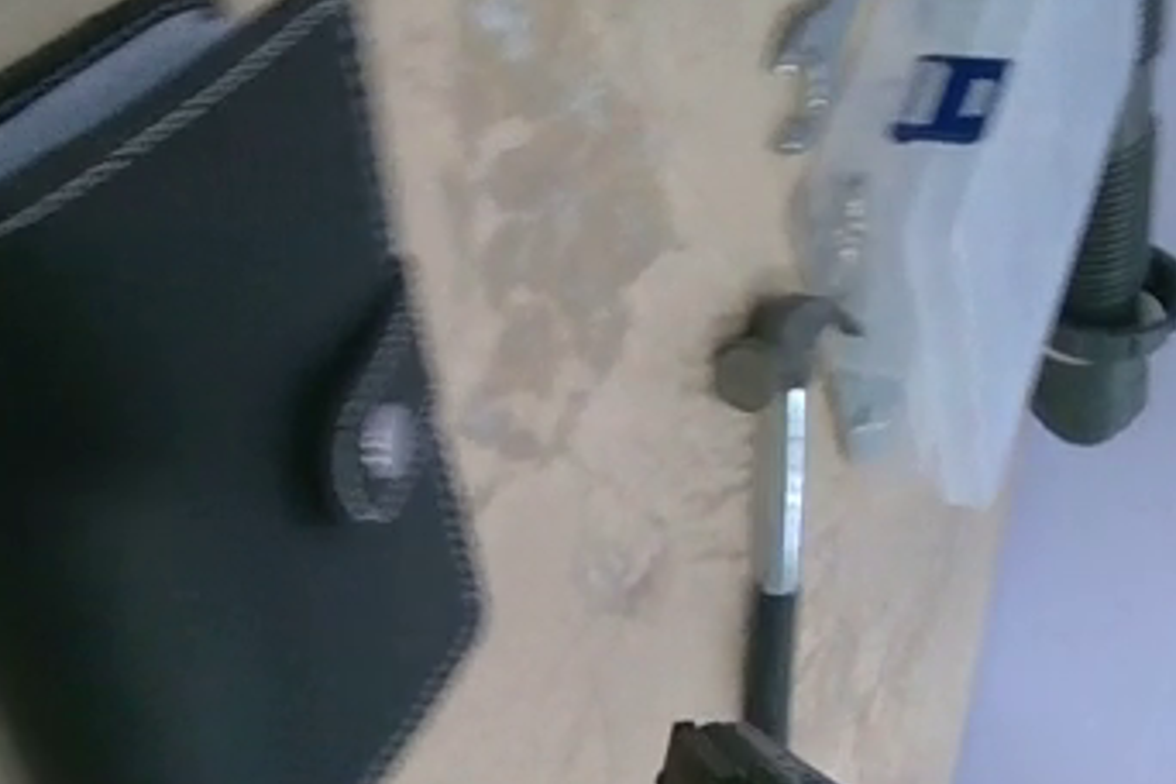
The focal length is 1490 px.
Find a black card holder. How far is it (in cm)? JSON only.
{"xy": [94, 283], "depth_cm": 14.8}
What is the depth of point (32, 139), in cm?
15.9
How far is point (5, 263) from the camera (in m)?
0.142
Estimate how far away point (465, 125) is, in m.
0.250
